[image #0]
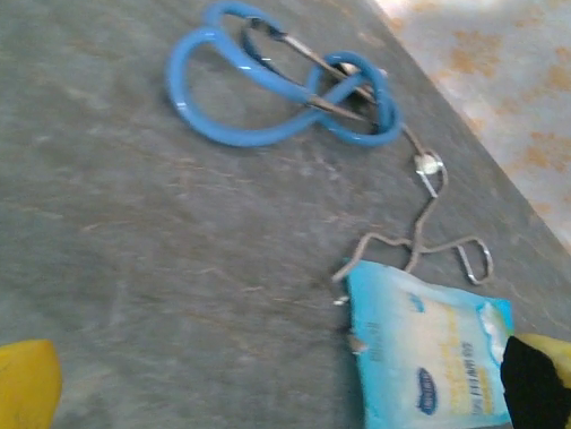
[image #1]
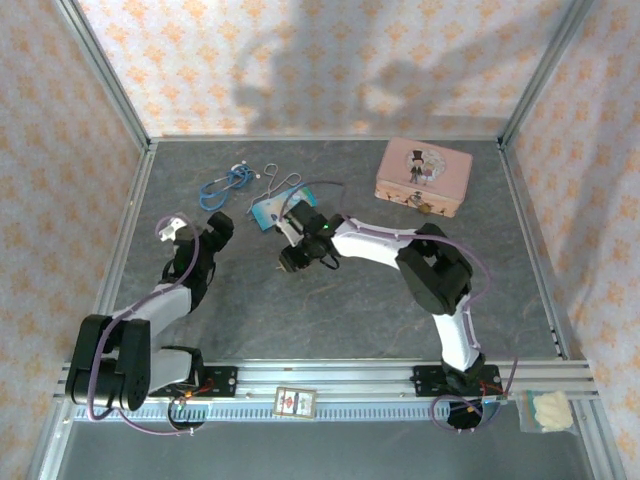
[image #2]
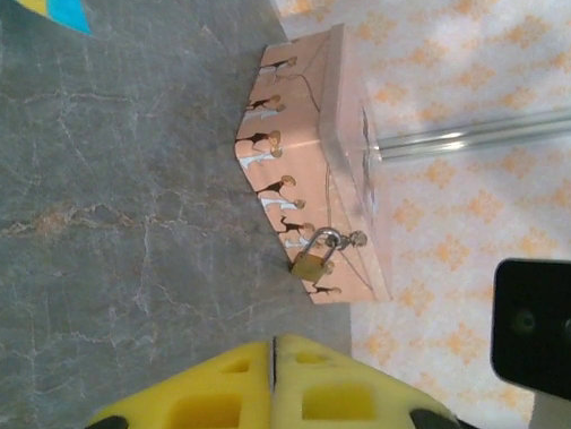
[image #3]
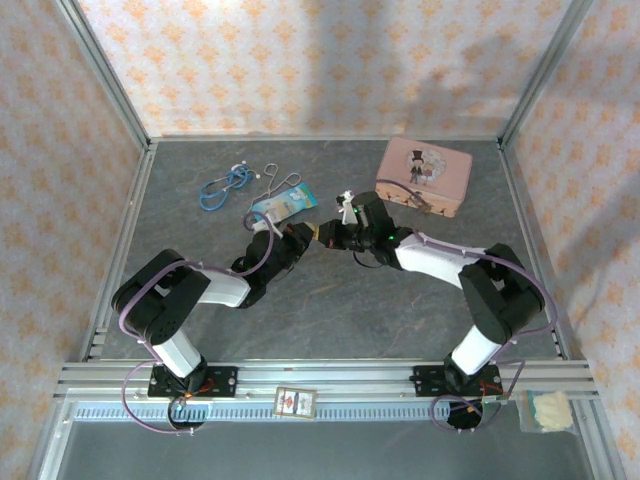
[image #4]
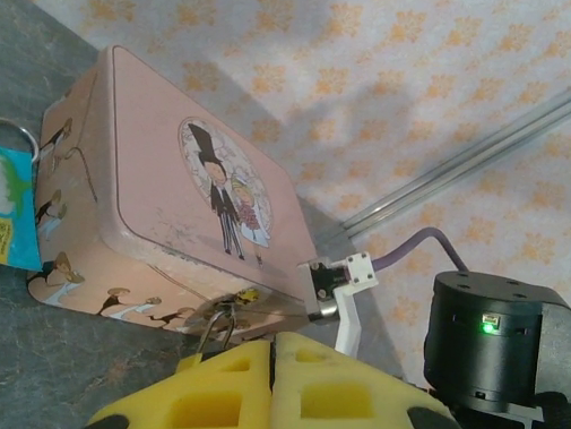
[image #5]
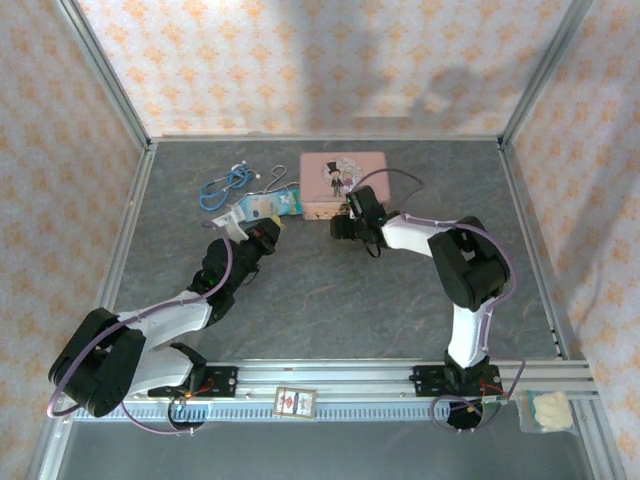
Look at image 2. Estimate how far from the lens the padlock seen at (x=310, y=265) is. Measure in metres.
0.432
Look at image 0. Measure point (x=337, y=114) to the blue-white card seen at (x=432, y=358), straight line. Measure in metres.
0.153
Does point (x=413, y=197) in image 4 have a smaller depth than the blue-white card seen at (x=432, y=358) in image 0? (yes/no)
No.
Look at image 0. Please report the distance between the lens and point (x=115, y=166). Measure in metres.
0.190
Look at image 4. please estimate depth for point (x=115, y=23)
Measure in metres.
0.483
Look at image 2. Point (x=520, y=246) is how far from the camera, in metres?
0.700
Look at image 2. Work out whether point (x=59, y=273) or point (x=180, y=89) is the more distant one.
point (x=180, y=89)
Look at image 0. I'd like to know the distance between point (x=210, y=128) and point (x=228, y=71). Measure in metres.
0.052
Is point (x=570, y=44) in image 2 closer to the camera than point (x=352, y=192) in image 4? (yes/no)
Yes.
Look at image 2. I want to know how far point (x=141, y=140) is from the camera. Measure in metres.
0.239
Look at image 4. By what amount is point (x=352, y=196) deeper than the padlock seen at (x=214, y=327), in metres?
0.538
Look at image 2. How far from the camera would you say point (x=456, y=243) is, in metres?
0.734
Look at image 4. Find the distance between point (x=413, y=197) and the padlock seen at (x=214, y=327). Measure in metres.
0.634
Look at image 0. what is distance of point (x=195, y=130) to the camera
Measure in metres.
0.225
